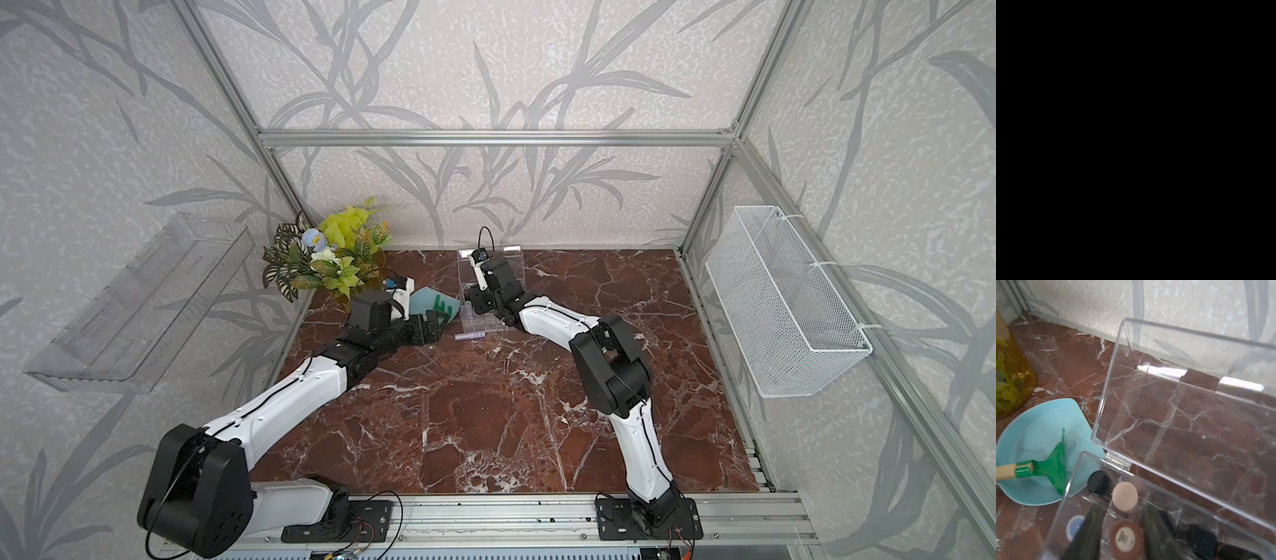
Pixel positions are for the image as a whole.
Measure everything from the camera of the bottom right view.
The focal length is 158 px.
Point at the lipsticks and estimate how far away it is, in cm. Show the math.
Location: (1124, 497)
Opposite edges: (1115, 506), (1134, 486)
Size in pixels = √((1134 - 1115)² + (506 - 486)²) = 28 px
Real size ≈ 1.9 cm
Distance = focal length × real size / size in pixels = 158 × 1.9 / 28 = 10.7 cm
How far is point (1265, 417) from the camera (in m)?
0.232
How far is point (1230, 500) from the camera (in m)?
0.187
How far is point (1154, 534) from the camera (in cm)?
7.4
